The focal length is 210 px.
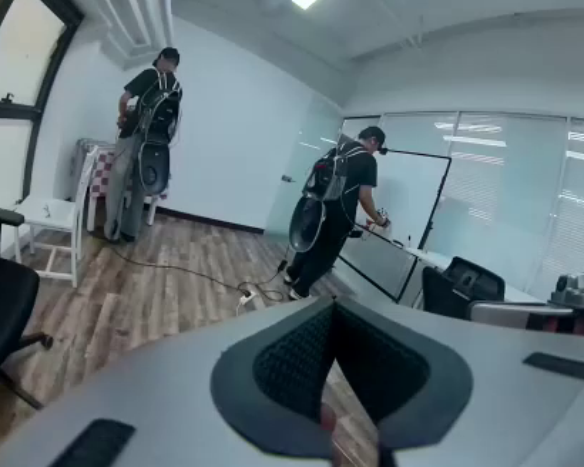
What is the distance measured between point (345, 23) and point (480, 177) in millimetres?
2799

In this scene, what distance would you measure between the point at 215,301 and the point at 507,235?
7.890 feet

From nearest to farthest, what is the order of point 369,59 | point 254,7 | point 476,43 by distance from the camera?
point 476,43 < point 254,7 < point 369,59

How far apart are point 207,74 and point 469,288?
10.949 feet

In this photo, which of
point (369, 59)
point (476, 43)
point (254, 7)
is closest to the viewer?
point (476, 43)

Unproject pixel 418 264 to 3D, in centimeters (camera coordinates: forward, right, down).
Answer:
(165.5, 105.1, 29.6)

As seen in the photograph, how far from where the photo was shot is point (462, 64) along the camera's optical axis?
4.930ft

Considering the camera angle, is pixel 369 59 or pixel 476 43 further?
pixel 369 59

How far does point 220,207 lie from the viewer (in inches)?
120.82

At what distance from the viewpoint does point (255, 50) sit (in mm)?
2355

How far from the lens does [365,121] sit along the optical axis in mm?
2842

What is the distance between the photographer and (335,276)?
2.842 metres

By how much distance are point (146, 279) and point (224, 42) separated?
9.505 feet

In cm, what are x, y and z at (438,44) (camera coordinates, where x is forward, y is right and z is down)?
(173.2, 185.7, -244.9)

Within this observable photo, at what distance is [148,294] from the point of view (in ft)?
4.778

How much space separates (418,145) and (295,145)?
1.792 m

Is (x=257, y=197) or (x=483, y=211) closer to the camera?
(x=483, y=211)

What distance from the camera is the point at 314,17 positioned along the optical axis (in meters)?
2.182

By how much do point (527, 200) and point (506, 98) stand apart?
3.415ft

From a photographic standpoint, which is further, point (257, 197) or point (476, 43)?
point (257, 197)

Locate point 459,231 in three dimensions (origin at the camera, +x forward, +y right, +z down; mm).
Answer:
(1629, 1516, 38)

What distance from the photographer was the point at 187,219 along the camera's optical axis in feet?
9.738

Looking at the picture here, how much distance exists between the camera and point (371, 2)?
1.564m
